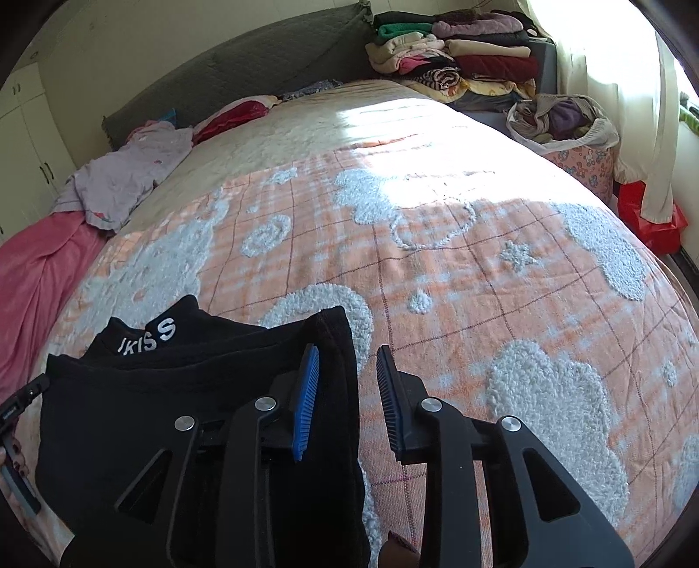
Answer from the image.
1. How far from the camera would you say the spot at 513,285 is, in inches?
6.6 inches.
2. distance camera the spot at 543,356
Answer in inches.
5.0 inches.
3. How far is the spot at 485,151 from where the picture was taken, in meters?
0.319 meters.
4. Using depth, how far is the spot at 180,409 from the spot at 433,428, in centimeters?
16.7 centimeters.
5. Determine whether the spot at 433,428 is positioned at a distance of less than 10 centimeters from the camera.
Yes.
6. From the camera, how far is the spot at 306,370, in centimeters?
9.7 centimeters.
